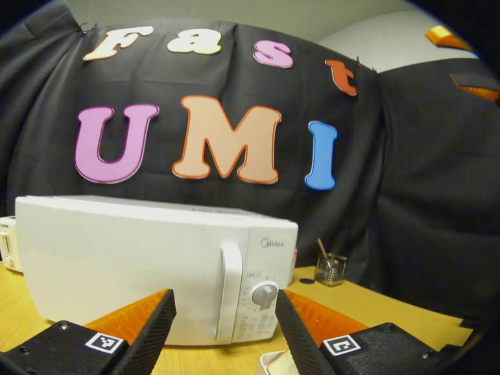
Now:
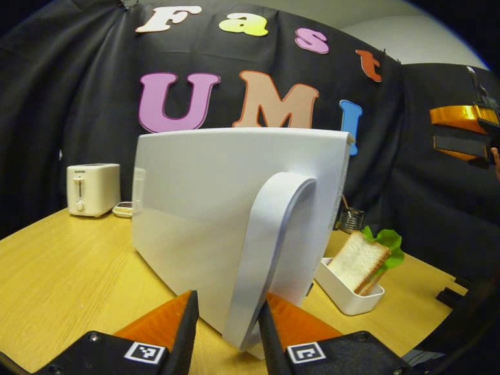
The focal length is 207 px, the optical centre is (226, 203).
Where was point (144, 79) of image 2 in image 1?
[81, 115]
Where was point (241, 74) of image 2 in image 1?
[183, 101]
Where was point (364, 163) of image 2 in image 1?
[346, 193]
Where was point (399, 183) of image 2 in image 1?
[387, 213]
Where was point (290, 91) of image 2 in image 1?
[244, 117]
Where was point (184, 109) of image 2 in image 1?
[120, 150]
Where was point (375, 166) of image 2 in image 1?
[357, 197]
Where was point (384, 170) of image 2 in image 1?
[368, 200]
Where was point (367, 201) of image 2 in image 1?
[351, 239]
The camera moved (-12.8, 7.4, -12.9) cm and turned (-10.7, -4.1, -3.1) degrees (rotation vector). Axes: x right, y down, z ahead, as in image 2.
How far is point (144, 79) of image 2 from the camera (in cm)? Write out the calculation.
Same point in image 1: (81, 115)
Lens distortion: too large to triangulate
Estimated depth: about 62.1 cm
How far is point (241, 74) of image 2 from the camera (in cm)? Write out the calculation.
Same point in image 1: (183, 101)
Lens distortion: too large to triangulate
Estimated depth: about 63.0 cm
